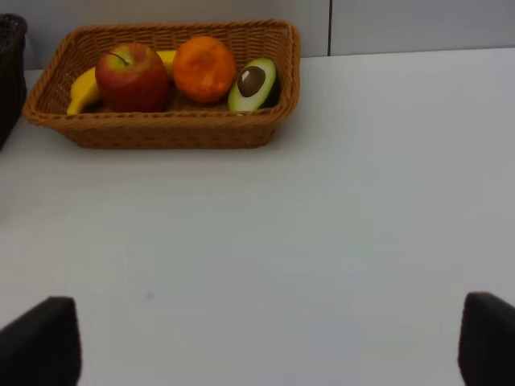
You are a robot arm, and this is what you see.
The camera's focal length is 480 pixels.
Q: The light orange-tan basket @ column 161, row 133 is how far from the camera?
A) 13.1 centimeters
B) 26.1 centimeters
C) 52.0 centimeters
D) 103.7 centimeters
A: C)
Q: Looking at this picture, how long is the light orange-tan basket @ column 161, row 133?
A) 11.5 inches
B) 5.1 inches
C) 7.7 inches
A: A)
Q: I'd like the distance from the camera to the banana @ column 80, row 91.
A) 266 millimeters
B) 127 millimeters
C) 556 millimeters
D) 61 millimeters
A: C)
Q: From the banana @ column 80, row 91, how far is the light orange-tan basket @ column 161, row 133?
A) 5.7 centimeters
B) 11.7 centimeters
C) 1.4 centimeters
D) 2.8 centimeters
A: B)
